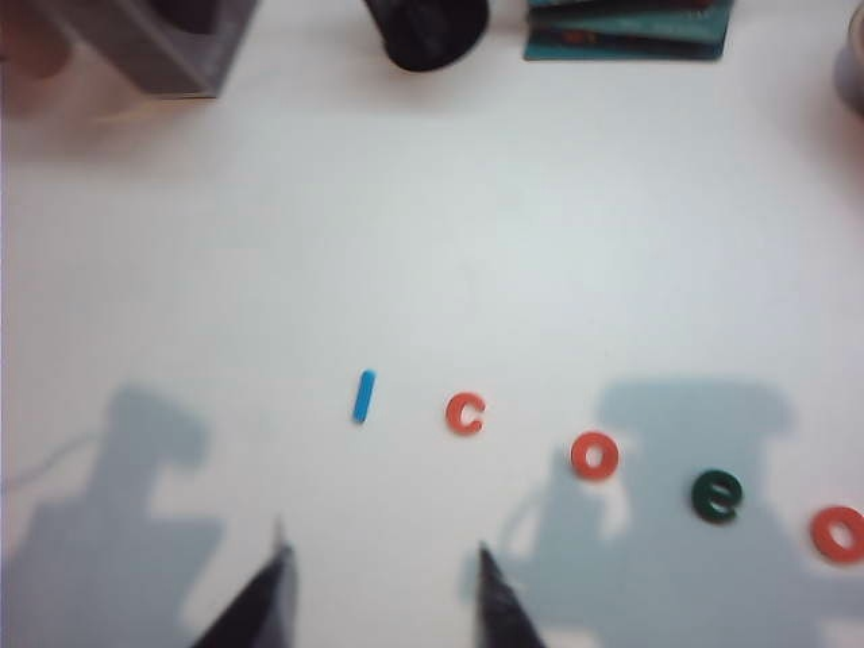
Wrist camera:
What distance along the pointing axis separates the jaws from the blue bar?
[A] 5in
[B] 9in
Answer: [B]
